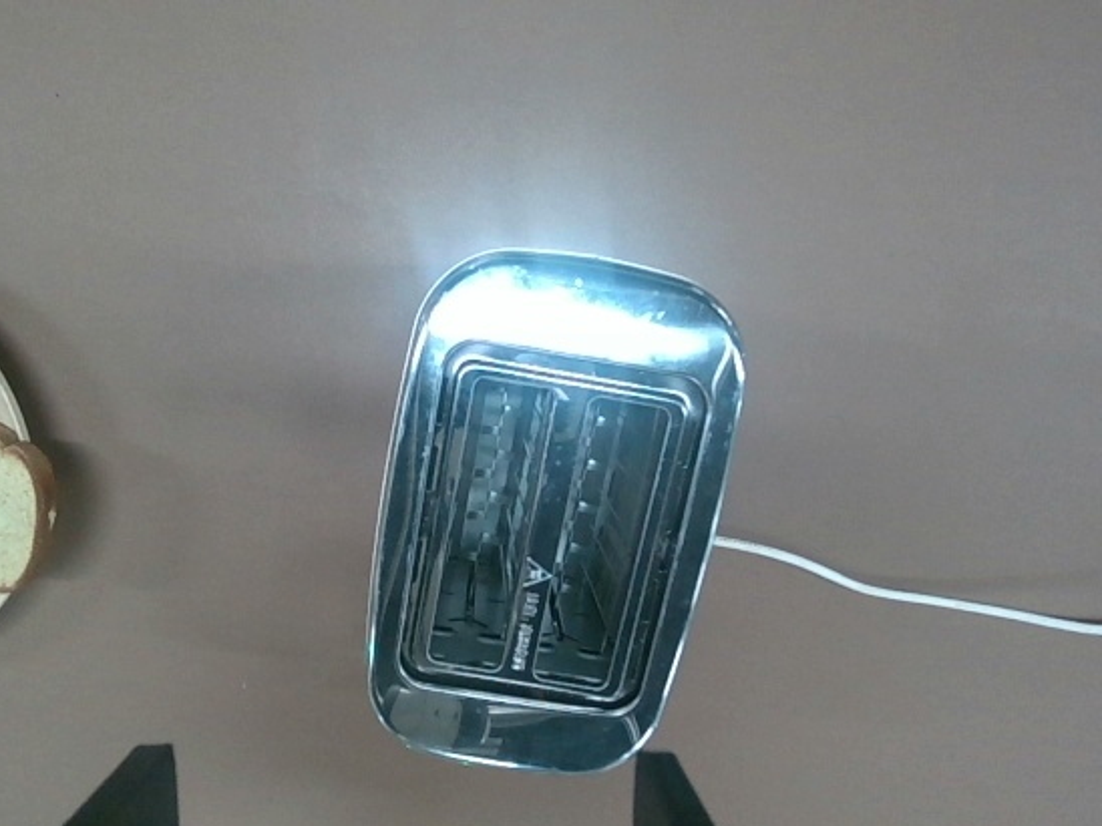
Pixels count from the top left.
Check whether the toaster measures more than 6.2 cm from side to side.
Answer:
yes
Depth of the toaster from the viewer? I need it in centimetres.
Answer:
Depth: 36.1 cm.
How long is the toaster, measured along its longest visible side? I need it in centimetres.
Answer:
Roughly 24.8 cm.
